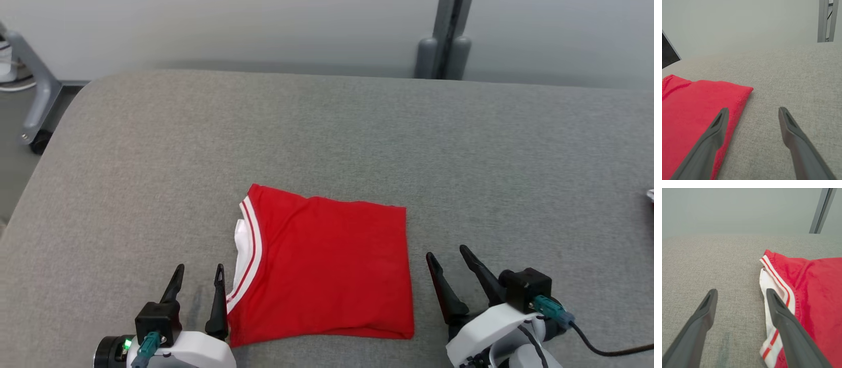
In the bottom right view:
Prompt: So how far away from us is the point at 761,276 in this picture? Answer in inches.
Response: The camera is 6.8 inches from the point at 761,276.

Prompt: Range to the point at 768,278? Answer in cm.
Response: 17.1 centimeters from the camera.

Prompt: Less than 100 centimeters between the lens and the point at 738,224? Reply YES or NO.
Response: YES

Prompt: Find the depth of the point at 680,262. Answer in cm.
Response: Close to 25.2 centimeters.

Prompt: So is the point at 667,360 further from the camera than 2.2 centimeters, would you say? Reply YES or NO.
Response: YES

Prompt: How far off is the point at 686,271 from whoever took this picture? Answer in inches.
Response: Its depth is about 8.9 inches.

